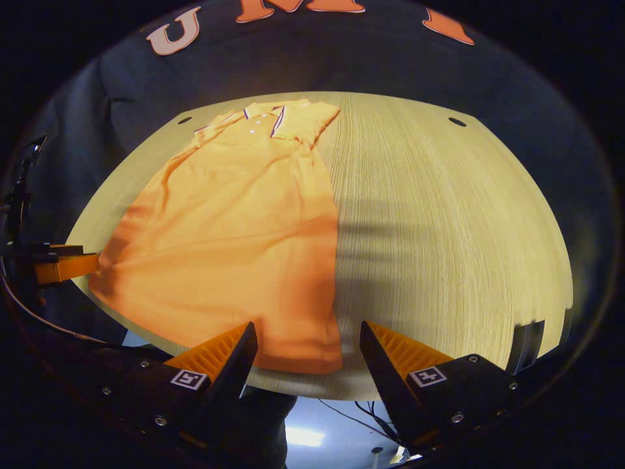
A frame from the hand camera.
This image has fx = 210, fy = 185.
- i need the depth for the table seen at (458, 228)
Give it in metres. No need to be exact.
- 0.19 meters.
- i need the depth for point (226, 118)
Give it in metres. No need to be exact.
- 0.39 meters.
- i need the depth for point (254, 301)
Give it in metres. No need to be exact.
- 0.16 meters.
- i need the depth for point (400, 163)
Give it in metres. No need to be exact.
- 0.26 meters.
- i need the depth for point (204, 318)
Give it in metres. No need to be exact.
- 0.15 meters.
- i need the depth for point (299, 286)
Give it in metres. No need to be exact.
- 0.17 meters.
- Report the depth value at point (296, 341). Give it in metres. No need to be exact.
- 0.14 meters.
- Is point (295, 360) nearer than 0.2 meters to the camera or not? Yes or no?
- Yes.
